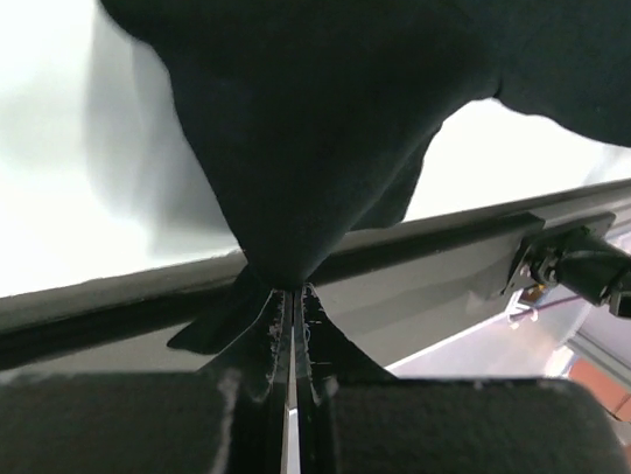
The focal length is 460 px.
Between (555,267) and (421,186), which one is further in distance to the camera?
(555,267)

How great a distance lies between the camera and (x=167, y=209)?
0.194 m

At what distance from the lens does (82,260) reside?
0.182 metres

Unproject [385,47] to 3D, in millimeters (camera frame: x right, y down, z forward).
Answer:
(33, -90, 214)

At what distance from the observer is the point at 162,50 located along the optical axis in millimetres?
160

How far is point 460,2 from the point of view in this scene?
23.0 centimetres

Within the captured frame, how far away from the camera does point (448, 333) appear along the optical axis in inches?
17.92

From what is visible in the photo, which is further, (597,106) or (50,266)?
(597,106)

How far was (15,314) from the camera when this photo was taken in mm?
185

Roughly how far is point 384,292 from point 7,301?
0.788ft

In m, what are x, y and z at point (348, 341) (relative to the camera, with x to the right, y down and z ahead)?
(0.007, 0.022, 0.095)

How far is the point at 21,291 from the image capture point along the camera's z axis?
171 millimetres

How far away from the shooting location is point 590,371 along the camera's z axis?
35.88 inches

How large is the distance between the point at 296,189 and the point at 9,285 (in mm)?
117

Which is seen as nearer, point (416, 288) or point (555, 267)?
point (416, 288)

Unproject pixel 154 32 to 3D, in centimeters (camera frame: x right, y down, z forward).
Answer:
(-5.6, -7.2, 15.4)

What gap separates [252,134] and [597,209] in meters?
0.480

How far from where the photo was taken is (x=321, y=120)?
20.1 cm

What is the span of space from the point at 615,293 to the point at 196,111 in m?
0.446

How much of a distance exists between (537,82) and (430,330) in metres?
0.230

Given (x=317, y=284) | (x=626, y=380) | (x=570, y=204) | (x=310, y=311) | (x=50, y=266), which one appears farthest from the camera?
(x=626, y=380)

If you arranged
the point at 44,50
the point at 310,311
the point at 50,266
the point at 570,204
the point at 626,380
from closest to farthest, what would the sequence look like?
the point at 310,311 → the point at 44,50 → the point at 50,266 → the point at 570,204 → the point at 626,380

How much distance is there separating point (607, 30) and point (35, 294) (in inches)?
14.99
